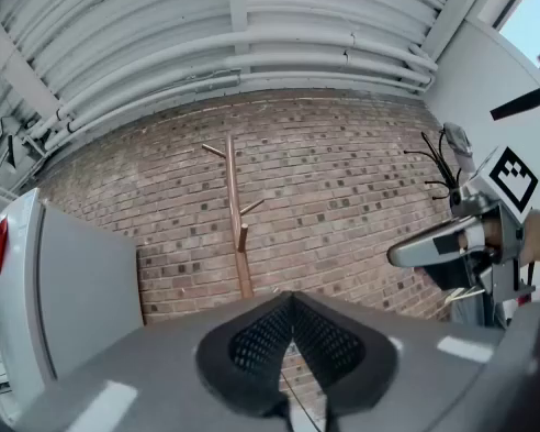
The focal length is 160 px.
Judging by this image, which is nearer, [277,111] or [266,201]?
[266,201]

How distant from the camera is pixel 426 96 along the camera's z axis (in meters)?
1.14

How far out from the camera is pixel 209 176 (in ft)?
2.96

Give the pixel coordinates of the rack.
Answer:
(238, 231)

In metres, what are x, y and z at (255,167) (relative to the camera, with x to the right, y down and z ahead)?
(-0.086, -0.270, 0.909)

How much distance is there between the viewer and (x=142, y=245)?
0.80 metres

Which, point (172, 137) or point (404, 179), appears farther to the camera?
point (172, 137)

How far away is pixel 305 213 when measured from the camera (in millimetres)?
822

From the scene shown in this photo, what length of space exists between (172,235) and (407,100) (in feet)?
7.89

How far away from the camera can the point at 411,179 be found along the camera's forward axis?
87.2cm

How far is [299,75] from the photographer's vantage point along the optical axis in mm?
1030

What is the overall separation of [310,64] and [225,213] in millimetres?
1225

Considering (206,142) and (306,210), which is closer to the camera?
(306,210)

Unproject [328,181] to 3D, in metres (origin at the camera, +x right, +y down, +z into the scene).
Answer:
(0.326, -0.193, 0.871)

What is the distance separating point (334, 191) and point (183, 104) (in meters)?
1.31

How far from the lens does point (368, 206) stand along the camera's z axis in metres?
0.82

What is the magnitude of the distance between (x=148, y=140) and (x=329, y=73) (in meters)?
1.47

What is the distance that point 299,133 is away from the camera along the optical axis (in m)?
0.98
